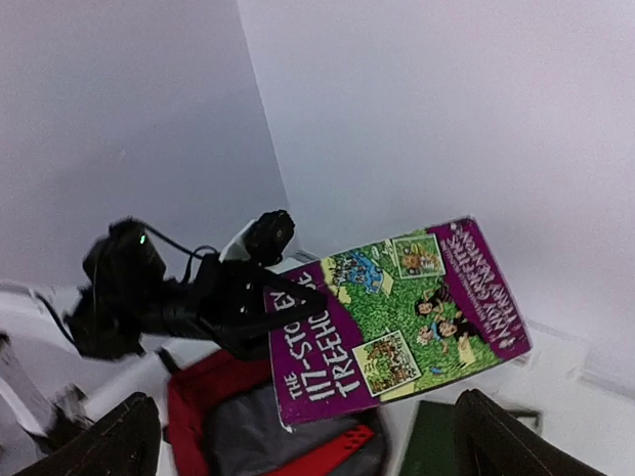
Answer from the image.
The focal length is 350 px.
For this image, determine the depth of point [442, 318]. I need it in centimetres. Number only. 24.2
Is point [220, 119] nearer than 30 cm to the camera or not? No
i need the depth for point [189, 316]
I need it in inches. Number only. 10.9
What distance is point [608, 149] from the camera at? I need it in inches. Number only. 14.0
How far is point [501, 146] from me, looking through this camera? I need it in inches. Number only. 19.0
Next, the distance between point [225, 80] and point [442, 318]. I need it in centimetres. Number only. 74.0
